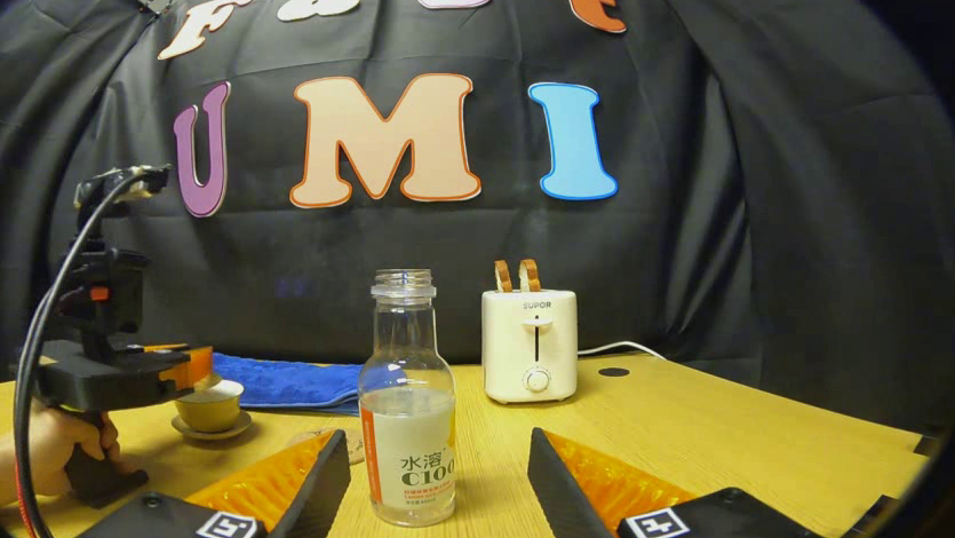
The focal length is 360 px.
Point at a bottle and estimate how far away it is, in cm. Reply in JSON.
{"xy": [406, 377], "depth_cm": 20.6}
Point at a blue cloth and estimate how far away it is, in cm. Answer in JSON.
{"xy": [288, 386], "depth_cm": 45.7}
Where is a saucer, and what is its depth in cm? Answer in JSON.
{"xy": [243, 420], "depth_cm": 33.5}
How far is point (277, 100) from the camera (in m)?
0.652
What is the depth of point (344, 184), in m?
0.659
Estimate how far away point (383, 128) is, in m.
0.656
